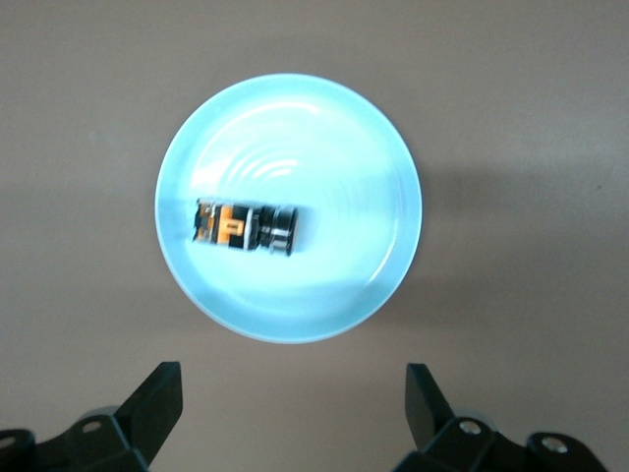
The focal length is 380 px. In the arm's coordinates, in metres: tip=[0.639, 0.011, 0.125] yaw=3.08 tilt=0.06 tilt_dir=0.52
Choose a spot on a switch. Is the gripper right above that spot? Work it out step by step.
Switch: at (243, 225)
Spot straight below the gripper: (312, 303)
Error right in the image: about -0.042 m
Error up in the image: about 0.062 m
Image right, in the arm's axes = (cos(yaw), sin(yaw)) = (cos(3.08), sin(3.08)) = (-0.998, 0.062)
Image up, in the arm's axes = (-sin(yaw), cos(yaw)) = (-0.062, -0.998)
Move = error right * image right + error up * image up = -0.042 * (-0.998, 0.062) + 0.062 * (-0.062, -0.998) = (0.038, -0.064) m
Goal = tip + move = (0.639, 0.011) + (0.038, -0.064) = (0.677, -0.053) m
Length of the move = sqrt(0.038^2 + (-0.064)^2) = 0.074 m
Lined up (within 0.02 m)? 0.074 >= 0.02, so no
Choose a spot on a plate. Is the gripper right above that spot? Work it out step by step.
Plate: at (296, 118)
Spot straight below the gripper: (312, 303)
Error right in the image: about -0.009 m
Error up in the image: about 0.134 m
Image right, in the arm's axes = (cos(yaw), sin(yaw)) = (cos(3.08), sin(3.08)) = (-0.998, 0.062)
Image up, in the arm's axes = (-sin(yaw), cos(yaw)) = (-0.062, -0.998)
Move = error right * image right + error up * image up = -0.009 * (-0.998, 0.062) + 0.134 * (-0.062, -0.998) = (0.001, -0.134) m
Goal = tip + move = (0.639, 0.011) + (0.001, -0.134) = (0.640, -0.123) m
Length of the move = sqrt(0.001^2 + (-0.134)^2) = 0.134 m
Lined up (within 0.02 m)? 0.134 >= 0.02, so no
